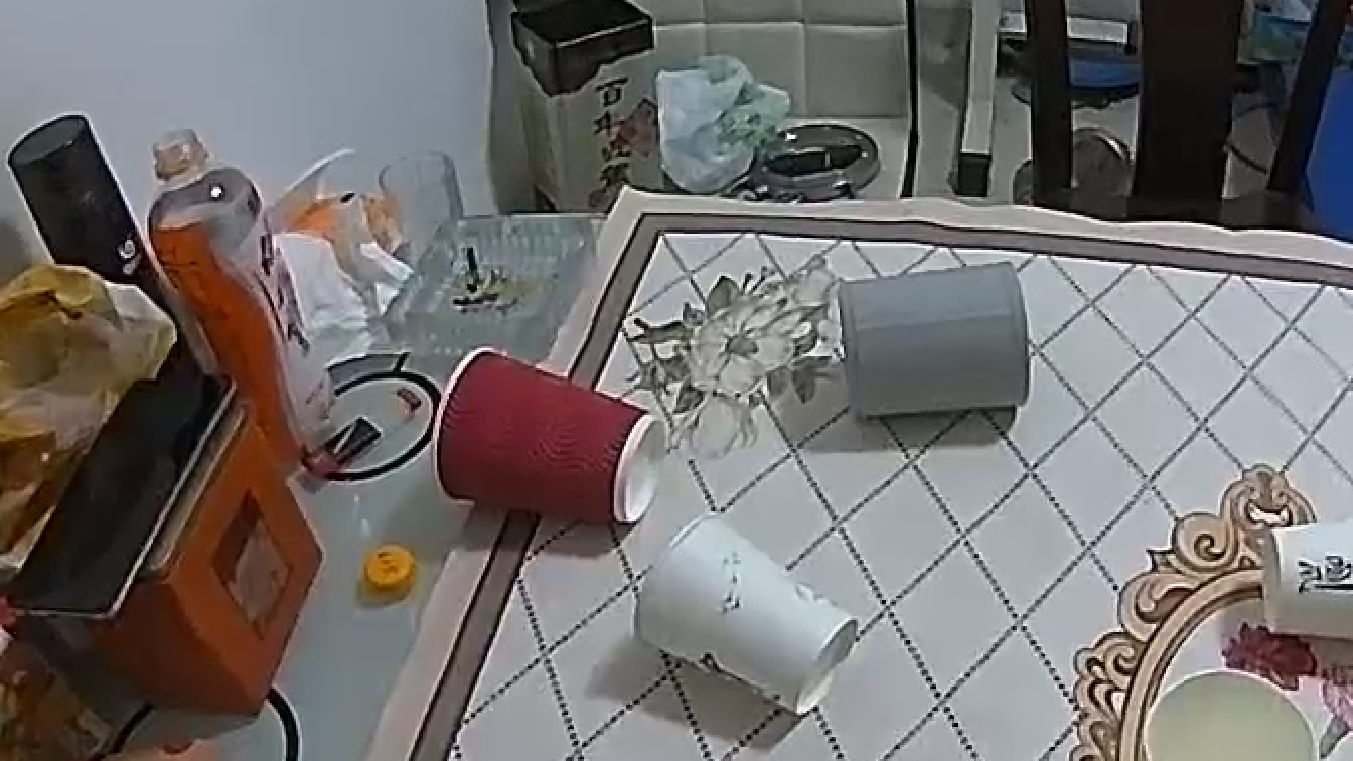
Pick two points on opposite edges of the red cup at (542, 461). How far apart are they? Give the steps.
Physical span ≈ 7.5 cm
Endpoints: (528, 511), (568, 378)
Apparent span = sqrt((568 - 528)^2 + (511 - 378)^2) = 139 px
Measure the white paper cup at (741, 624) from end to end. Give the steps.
Physical span ≈ 9.9 cm
Endpoints: (657, 561), (826, 688)
Apparent span = sqrt((826 - 657)^2 + (688 - 561)^2) = 211 px
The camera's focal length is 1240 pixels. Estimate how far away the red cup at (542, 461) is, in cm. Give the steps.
Depth = focal length * physical span / apparent span = 1240 * 7.5 / 139 = 66.9 cm
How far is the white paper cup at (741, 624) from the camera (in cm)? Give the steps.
Depth = focal length * physical span / apparent span = 1240 * 9.9 / 211 = 58.2 cm
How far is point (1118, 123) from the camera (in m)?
2.249
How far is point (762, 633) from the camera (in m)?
0.571
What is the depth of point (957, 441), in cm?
71.4
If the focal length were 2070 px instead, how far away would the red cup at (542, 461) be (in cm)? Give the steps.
Depth = focal length * physical span / apparent span = 2070 * 7.5 / 139 = 111.7 cm
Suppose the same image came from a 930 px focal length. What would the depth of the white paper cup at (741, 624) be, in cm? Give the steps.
Depth = focal length * physical span / apparent span = 930 * 9.9 / 211 = 43.6 cm
